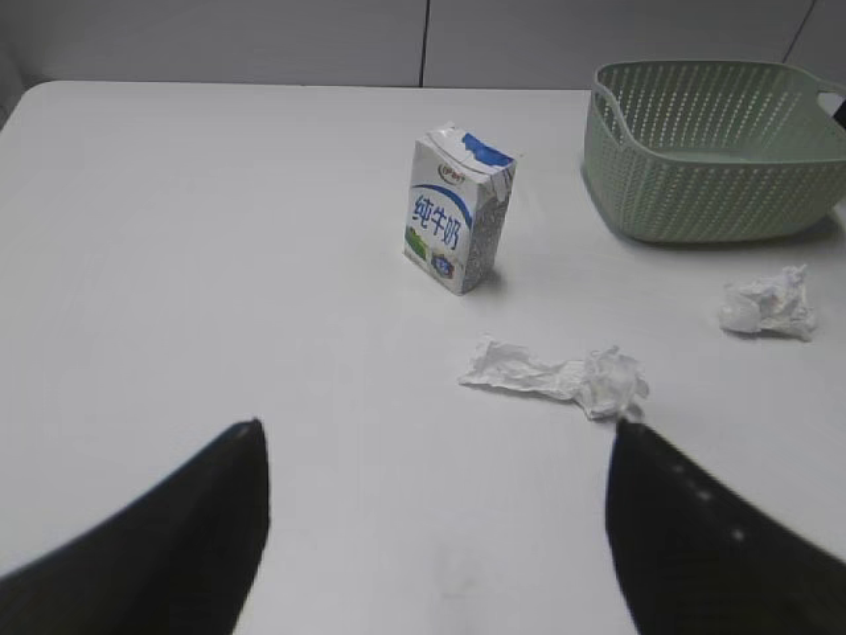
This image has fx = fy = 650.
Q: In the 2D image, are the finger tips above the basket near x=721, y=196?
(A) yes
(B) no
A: B
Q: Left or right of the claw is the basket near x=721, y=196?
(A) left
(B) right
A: B
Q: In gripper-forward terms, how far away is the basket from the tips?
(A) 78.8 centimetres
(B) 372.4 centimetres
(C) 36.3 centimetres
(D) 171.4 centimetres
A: C
